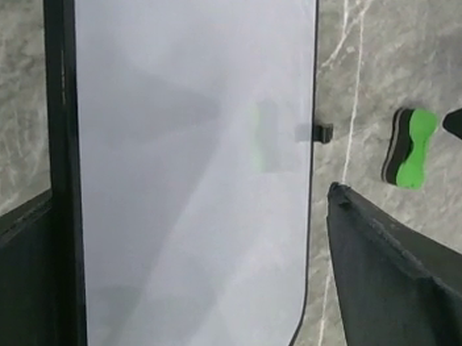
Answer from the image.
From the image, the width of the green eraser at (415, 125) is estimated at 3.5 cm.
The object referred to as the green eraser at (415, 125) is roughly 7.1 cm long.
